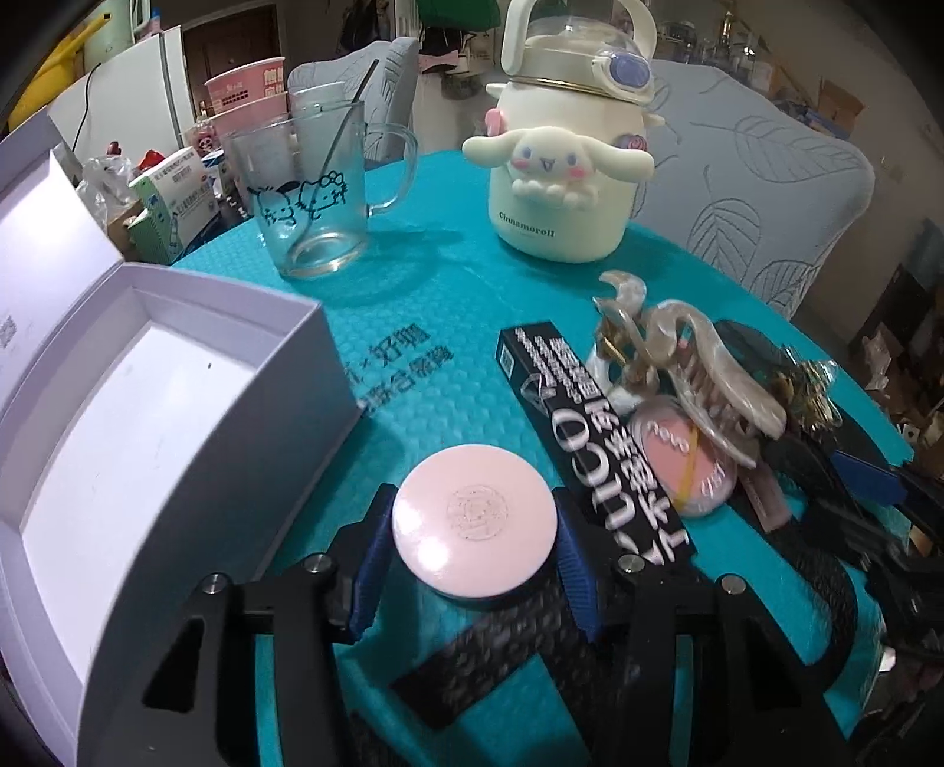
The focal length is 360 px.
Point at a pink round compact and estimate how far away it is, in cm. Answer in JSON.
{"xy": [473, 512], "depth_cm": 10.2}
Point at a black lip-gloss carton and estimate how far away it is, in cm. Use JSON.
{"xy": [597, 459], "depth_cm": 11.6}
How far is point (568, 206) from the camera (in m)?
0.164
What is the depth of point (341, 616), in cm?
6.5
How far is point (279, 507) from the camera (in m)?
0.111
